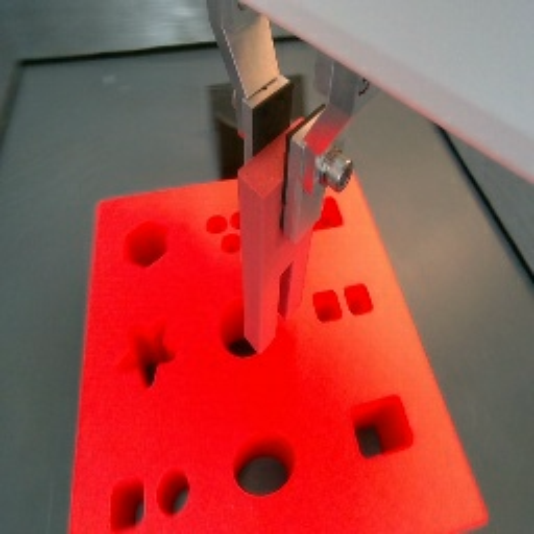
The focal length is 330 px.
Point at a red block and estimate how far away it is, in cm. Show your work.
Pixel: (345, 414)
Edges: (84, 357), (424, 357)
Apparent size = 424 − 84 = 340 px
Physical size ≈ 22.8 cm
Depth = focal length × physical size / apparent size = 330 × 22.8 / 340 = 22.1 cm
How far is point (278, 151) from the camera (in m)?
0.130
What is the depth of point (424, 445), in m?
0.198
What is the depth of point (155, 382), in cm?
20.8
